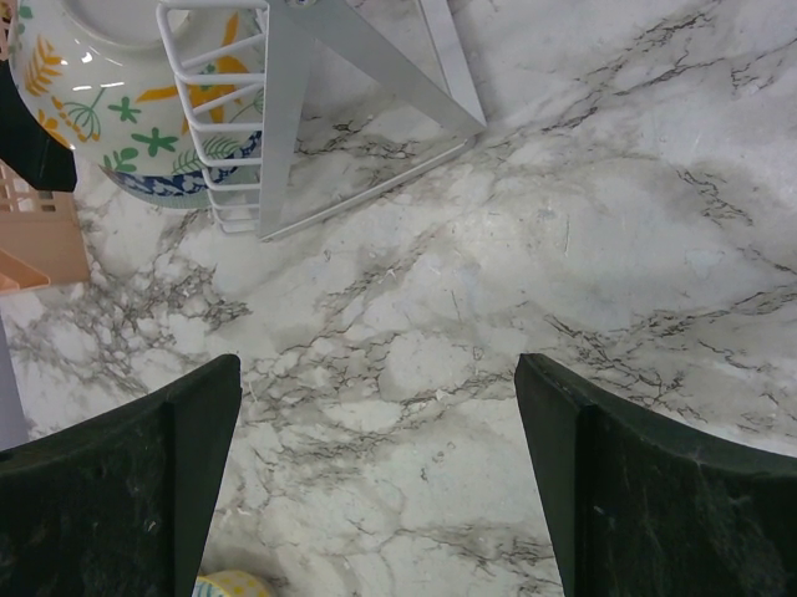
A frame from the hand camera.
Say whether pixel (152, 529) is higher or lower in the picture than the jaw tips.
Lower
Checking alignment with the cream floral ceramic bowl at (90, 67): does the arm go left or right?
Left
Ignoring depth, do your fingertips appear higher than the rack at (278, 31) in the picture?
No
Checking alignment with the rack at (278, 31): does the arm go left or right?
Left
